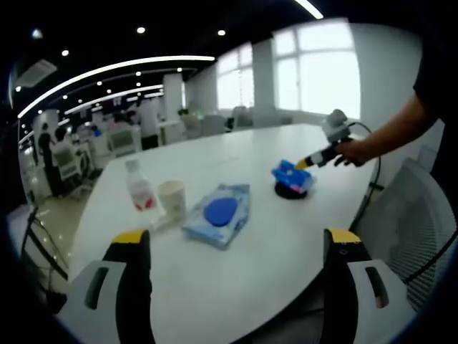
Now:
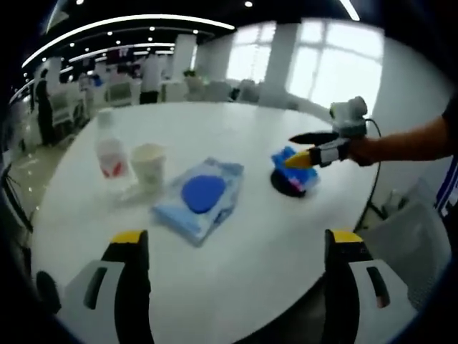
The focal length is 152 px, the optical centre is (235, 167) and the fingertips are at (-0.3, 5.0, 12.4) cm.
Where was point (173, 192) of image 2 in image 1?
[196, 214]
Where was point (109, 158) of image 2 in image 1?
[141, 194]
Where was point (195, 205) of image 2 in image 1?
[216, 220]
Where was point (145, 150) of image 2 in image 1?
[167, 186]
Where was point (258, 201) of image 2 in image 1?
[267, 209]
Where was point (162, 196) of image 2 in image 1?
[187, 219]
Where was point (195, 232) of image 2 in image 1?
[221, 239]
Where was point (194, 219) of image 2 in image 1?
[217, 231]
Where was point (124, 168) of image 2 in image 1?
[154, 201]
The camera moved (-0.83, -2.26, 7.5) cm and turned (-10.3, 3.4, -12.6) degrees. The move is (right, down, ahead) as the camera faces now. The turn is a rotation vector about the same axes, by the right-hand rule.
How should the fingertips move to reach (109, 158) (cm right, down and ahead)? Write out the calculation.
Same point in image 1: (141, 194)
Lens distortion: too large to triangulate
Depth ≈ 18.3 cm
Right of the camera ≈ -20.5 cm
Down from the camera ≈ -1.6 cm
From the fingertips = (right, down, depth) - fingertips = (-20.5, -1.6, 18.3) - (-0.3, 5.0, 12.4) = (-20.2, -6.6, 5.9) cm
Between the fingers? no
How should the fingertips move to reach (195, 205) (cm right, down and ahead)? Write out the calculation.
Same point in image 1: (216, 220)
Lens distortion: too large to triangulate
Depth ≈ 26.6 cm
Right of the camera ≈ -7.4 cm
Down from the camera ≈ 6.9 cm
From the fingertips = (right, down, depth) - fingertips = (-7.4, 6.9, 26.6) - (-0.3, 5.0, 12.4) = (-7.1, 1.9, 14.2) cm
Between the fingers? no
